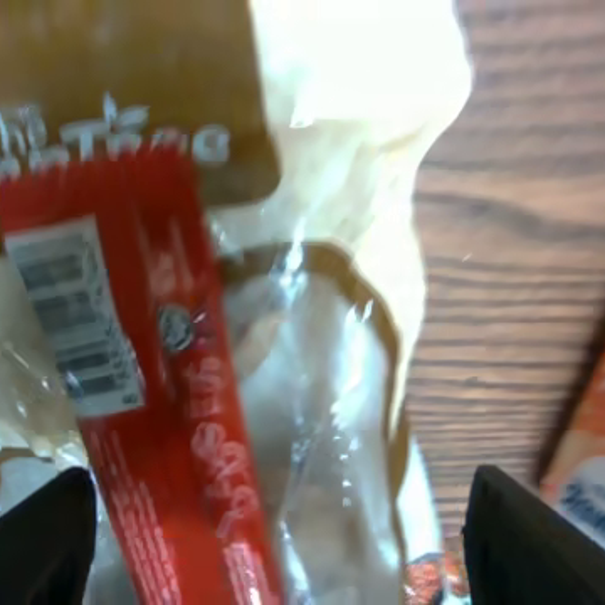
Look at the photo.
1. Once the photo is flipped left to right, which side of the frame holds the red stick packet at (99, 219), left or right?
right
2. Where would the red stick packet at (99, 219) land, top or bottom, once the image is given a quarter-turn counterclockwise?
bottom
